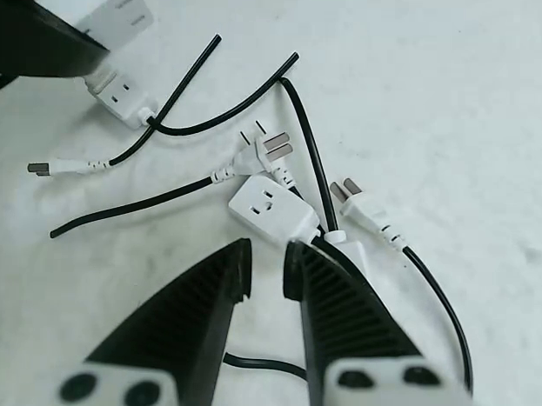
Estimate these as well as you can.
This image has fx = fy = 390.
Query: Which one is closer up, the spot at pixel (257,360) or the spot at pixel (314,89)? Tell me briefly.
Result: The spot at pixel (257,360) sits closer.
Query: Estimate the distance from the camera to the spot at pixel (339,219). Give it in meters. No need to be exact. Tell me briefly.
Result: I'd estimate 0.24 m.
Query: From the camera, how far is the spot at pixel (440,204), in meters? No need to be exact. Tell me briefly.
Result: Looks like 0.23 m.
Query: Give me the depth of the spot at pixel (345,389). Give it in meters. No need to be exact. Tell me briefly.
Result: It's about 0.07 m away.
